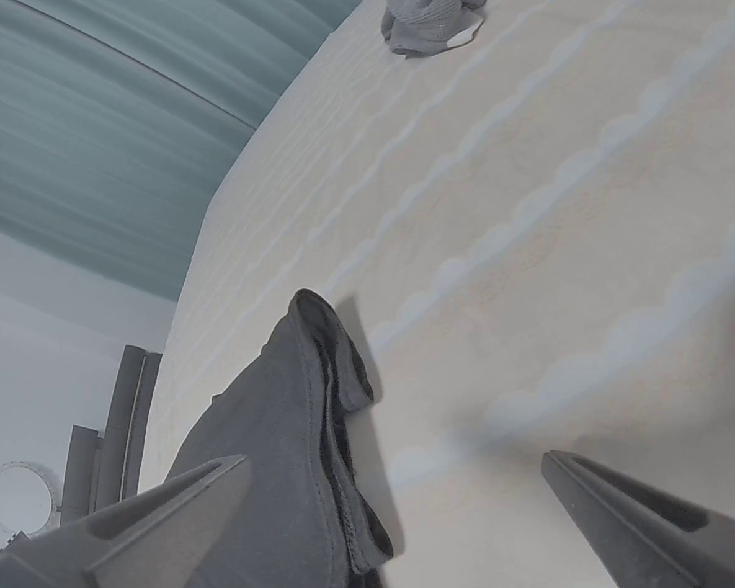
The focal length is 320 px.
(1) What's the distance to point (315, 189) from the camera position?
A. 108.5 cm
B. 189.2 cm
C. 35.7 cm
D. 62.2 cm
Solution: C
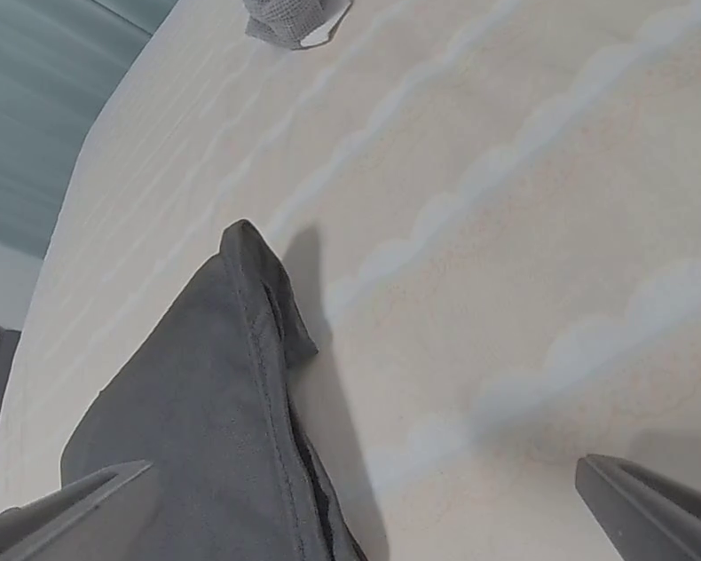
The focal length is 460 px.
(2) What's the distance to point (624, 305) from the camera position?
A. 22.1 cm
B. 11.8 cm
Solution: B
